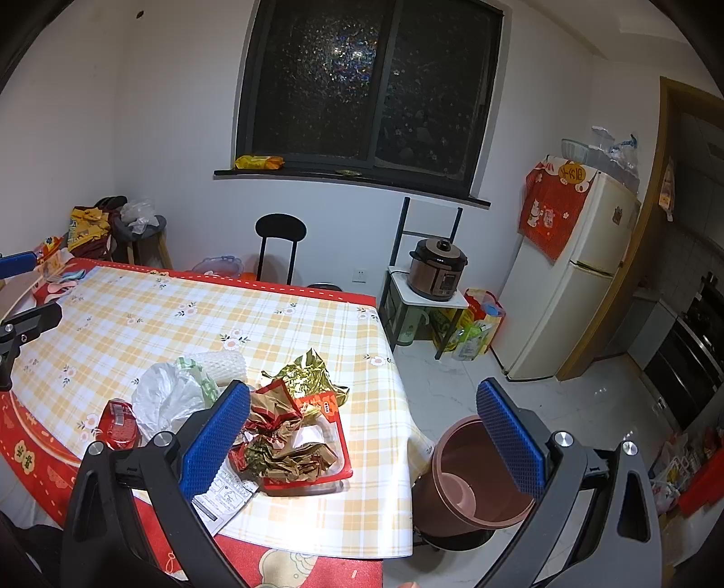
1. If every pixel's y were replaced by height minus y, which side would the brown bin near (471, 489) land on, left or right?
right
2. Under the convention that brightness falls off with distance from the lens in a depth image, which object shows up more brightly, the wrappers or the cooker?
the wrappers
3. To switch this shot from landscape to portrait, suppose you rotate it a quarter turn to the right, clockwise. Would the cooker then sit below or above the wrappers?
below
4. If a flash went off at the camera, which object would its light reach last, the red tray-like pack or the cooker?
the cooker
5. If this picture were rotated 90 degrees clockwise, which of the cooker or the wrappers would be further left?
the wrappers
